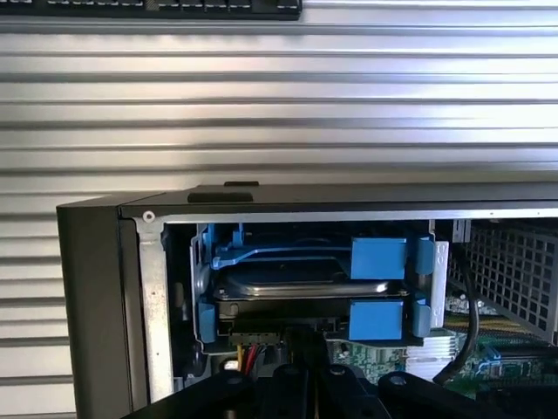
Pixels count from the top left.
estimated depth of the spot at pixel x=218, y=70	305 mm
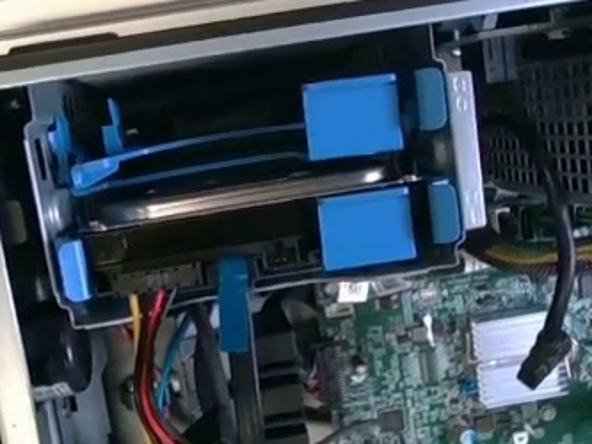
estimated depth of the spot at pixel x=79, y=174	202 mm
